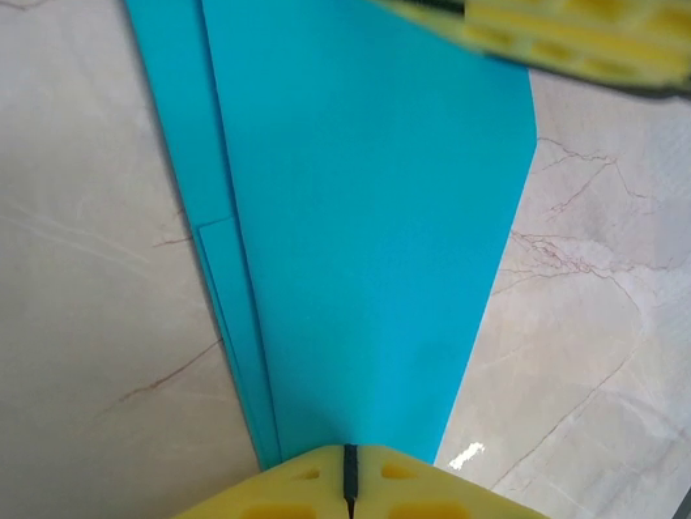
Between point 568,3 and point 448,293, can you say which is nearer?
point 568,3

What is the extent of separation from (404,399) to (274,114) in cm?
6.0

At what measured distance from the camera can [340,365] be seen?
92 millimetres

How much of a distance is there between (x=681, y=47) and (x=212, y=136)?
69 mm

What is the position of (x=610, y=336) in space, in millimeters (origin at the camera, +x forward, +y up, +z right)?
(169, -26, 89)

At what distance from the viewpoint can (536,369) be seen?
0.14m

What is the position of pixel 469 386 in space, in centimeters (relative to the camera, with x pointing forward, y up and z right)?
(12.0, -3.0, 2.9)

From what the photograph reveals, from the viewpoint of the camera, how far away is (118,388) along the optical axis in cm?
6.8

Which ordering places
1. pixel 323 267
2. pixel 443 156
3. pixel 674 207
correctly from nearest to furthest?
pixel 323 267 < pixel 443 156 < pixel 674 207

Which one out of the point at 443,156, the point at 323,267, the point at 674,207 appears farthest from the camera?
the point at 674,207

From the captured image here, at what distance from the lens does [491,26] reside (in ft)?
0.30

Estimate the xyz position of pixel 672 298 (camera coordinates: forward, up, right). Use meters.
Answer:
(0.206, -0.016, 0.133)

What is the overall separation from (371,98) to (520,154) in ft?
0.17

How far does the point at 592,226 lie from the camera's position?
0.16 metres

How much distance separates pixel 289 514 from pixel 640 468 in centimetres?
18.0

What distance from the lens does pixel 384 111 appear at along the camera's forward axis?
9.8 cm

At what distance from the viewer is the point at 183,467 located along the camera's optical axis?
7.5 cm

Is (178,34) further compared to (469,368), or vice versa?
(469,368)

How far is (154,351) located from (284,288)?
23 millimetres

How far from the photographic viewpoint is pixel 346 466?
0.255 ft

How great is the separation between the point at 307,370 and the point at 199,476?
0.078 feet

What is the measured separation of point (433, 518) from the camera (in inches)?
2.68

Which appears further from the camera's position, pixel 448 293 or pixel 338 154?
pixel 448 293
